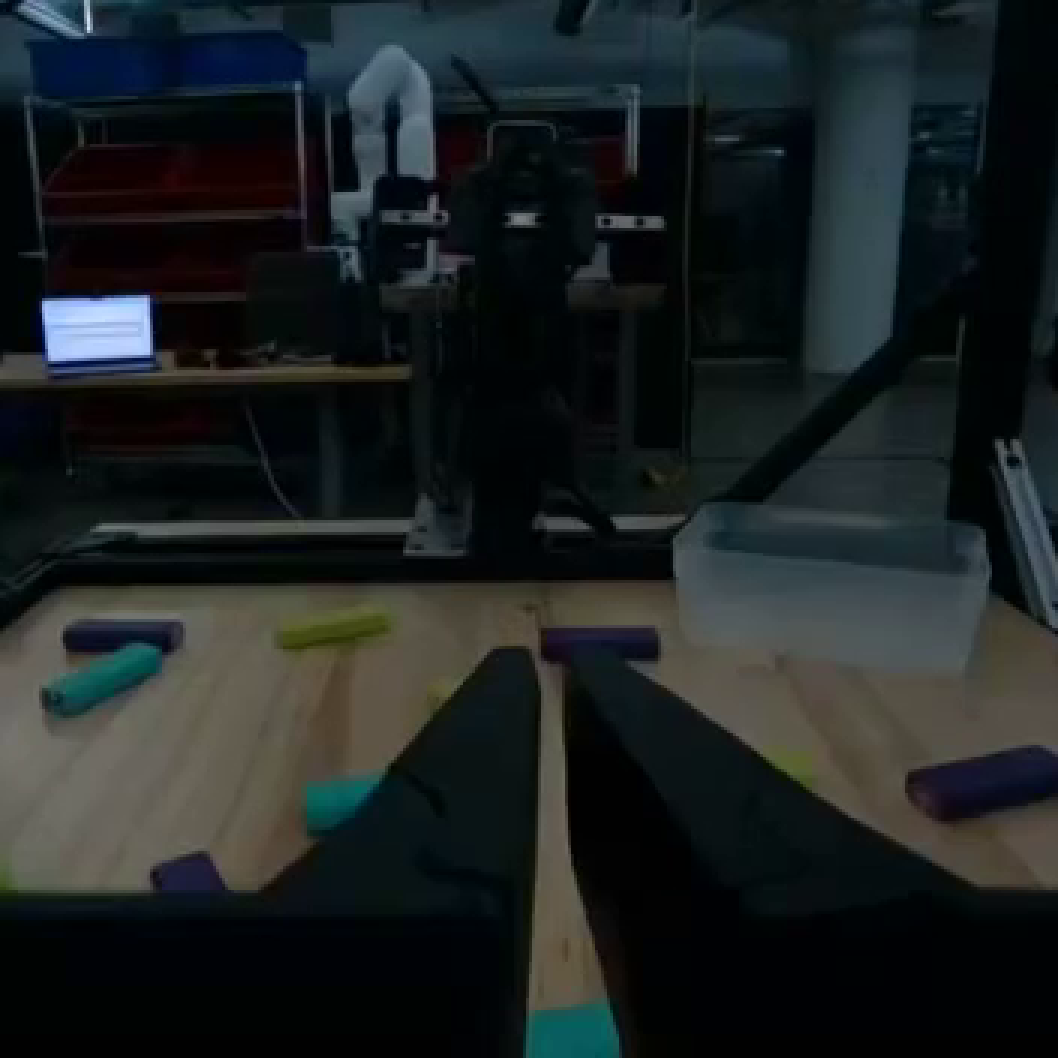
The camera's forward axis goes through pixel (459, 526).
Q: Output the position of the laptop relative to the camera: x, y, z in inches, axes x right, y down, z forward.
A: (-40.9, -22.2, 111.5)
